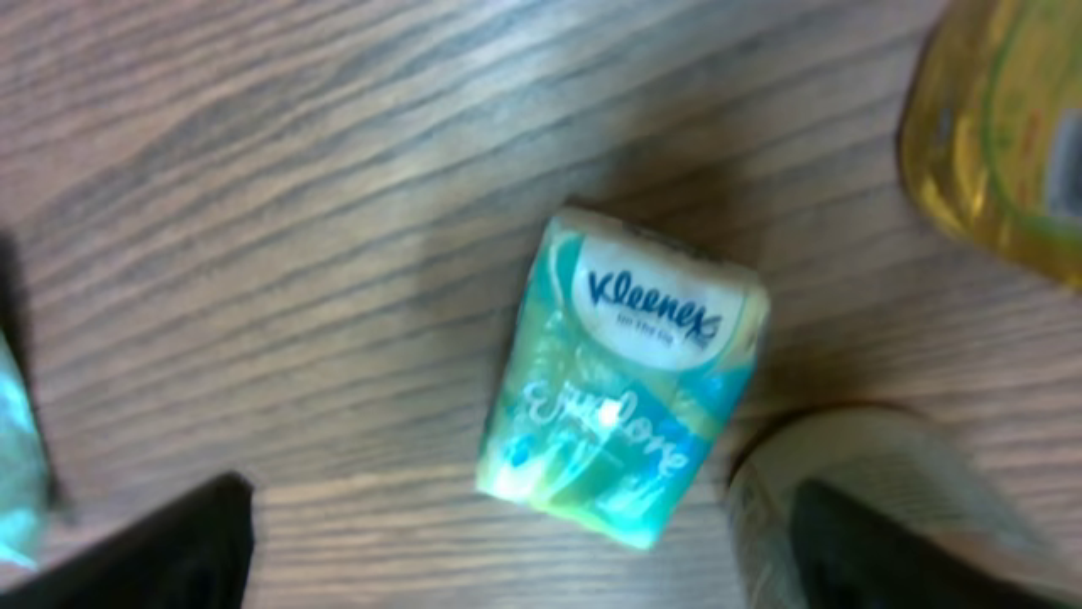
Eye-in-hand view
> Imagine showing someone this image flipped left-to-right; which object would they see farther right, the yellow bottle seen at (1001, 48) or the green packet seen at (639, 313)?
the green packet
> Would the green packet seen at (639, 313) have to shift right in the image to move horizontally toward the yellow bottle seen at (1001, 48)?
yes
